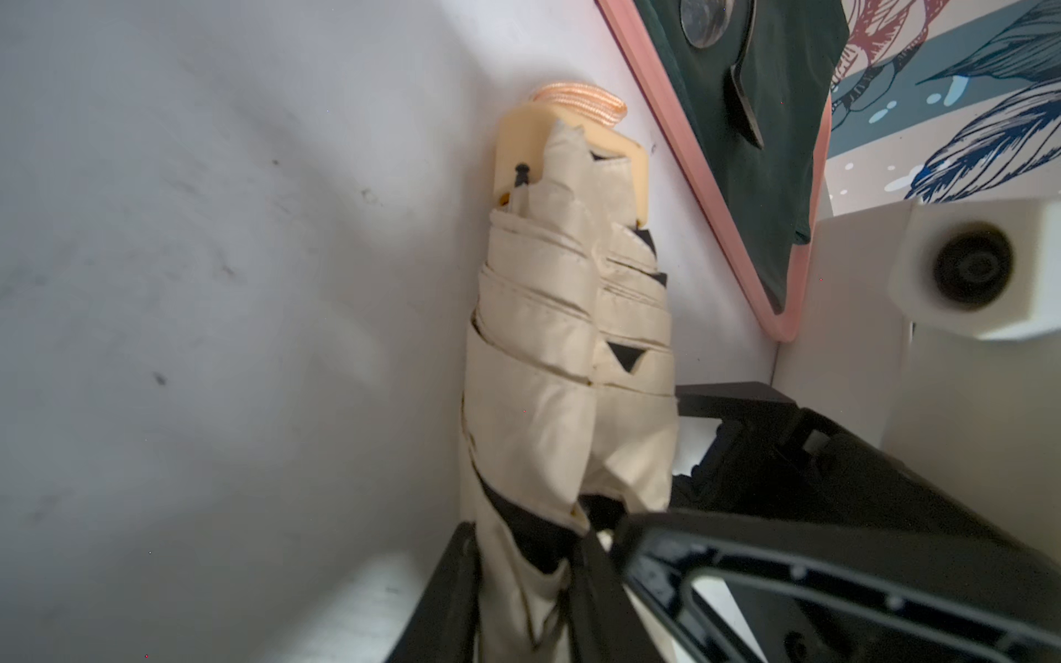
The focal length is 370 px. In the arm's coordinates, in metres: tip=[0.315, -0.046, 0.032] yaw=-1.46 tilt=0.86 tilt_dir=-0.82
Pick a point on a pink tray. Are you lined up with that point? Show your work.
Pink tray: at (779, 332)
Going straight down, the gripper lands at: (476, 505)
Offset right in the picture ≈ 0.259 m
Offset up in the picture ≈ 0.043 m
Picture right, in the arm's axes = (cos(yaw), sin(yaw)) = (cos(-1.46), sin(-1.46)) = (0.111, -0.994)
Picture up, in the arm's axes = (-sin(yaw), cos(yaw)) = (0.994, 0.111)
Move = offset right * picture right + offset up * picture up = 0.259 * (0.111, -0.994) + 0.043 * (0.994, 0.111) = (0.071, -0.253) m
New position = tip + move = (0.315, -0.046) + (0.071, -0.253) = (0.386, -0.299) m
Length of the move = sqrt(0.071^2 + (-0.253)^2) = 0.263 m
Lined up (within 0.02 m)? 0.263 >= 0.02, so no
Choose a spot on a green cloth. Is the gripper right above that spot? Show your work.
Green cloth: at (801, 29)
Going straight down, the gripper lands at: (476, 505)
Offset right in the picture ≈ 0.305 m
Offset up in the picture ≈ 0.271 m
Picture right, in the arm's axes = (cos(yaw), sin(yaw)) = (cos(-1.46), sin(-1.46)) = (0.111, -0.994)
Picture up, in the arm's axes = (-sin(yaw), cos(yaw)) = (0.994, 0.111)
Move = offset right * picture right + offset up * picture up = 0.305 * (0.111, -0.994) + 0.271 * (0.994, 0.111) = (0.303, -0.273) m
New position = tip + move = (0.315, -0.046) + (0.303, -0.273) = (0.618, -0.319) m
Length of the move = sqrt(0.303^2 + (-0.273)^2) = 0.408 m
Lined up (within 0.02 m)? 0.408 >= 0.02, so no
